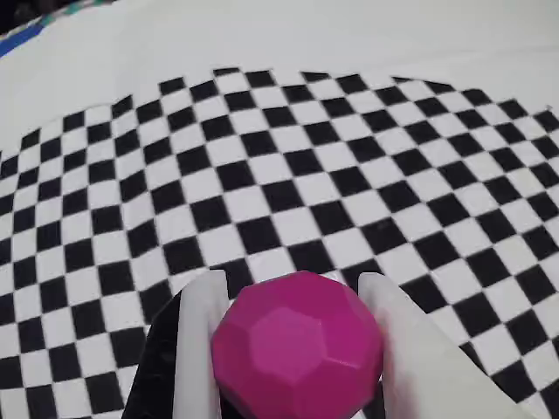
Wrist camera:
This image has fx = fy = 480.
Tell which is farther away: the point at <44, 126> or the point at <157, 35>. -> The point at <157, 35>.
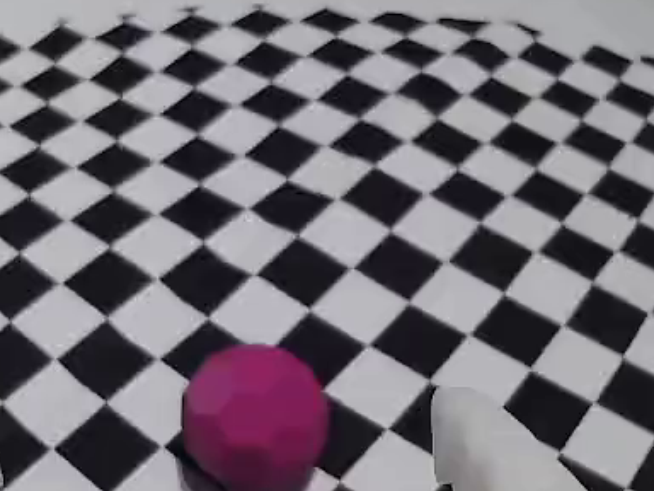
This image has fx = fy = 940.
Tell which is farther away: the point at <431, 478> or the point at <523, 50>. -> The point at <523, 50>.
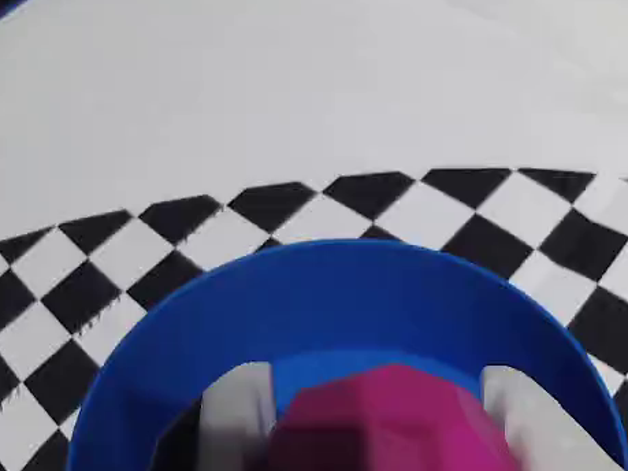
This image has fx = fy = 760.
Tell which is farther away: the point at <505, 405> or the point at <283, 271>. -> The point at <283, 271>.
